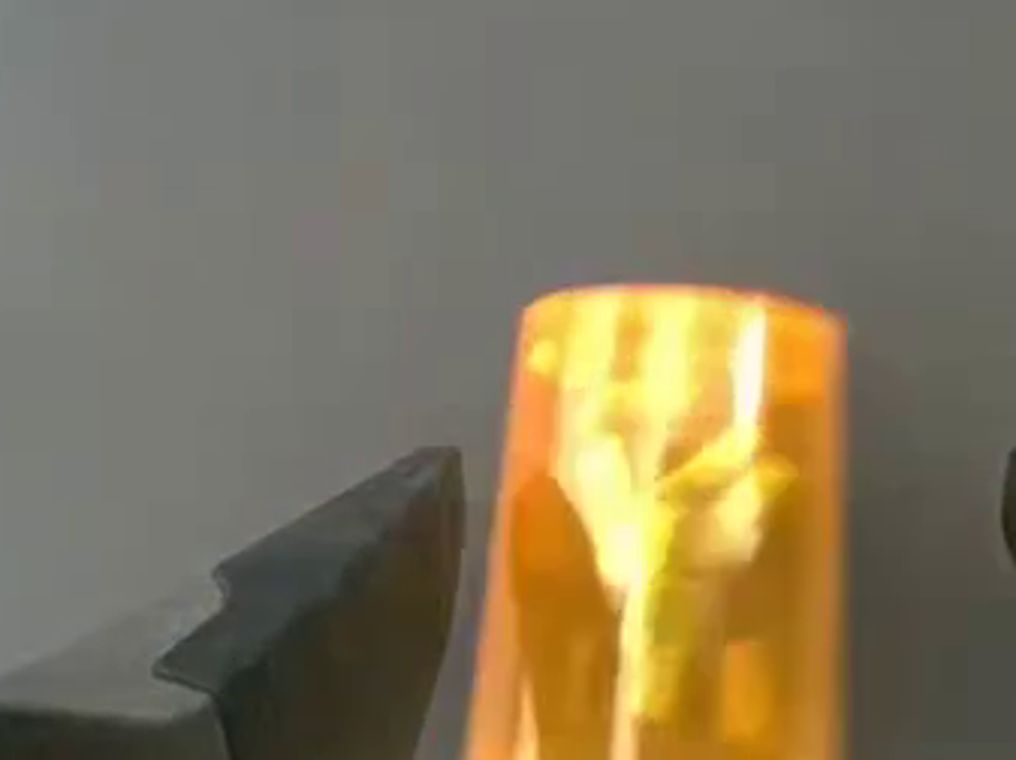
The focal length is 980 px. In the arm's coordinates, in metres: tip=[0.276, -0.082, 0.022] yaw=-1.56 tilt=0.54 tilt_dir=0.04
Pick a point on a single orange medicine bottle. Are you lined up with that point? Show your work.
Single orange medicine bottle: at (652, 568)
Where the gripper would land: (728, 499)
Offset right in the picture ≈ -0.009 m
Offset up in the picture ≈ -0.007 m
Picture right, in the arm's axes = (cos(yaw), sin(yaw)) = (cos(-1.56), sin(-1.56)) = (0.011, -1.000)
Picture up, in the arm's axes = (-sin(yaw), cos(yaw)) = (1.000, 0.011)
Move = offset right · picture right + offset up · picture up = -0.009 · (0.011, -1.000) + (-0.007) · (1.000, 0.011) = (-0.007, 0.009) m
New position = tip + move = (0.276, -0.082) + (-0.007, 0.009) = (0.269, -0.073) m
Length of the move = √((-0.007)² + 0.009²) = 0.011 m
Lined up (within 0.02 m)? 0.011 < 0.02, so yes
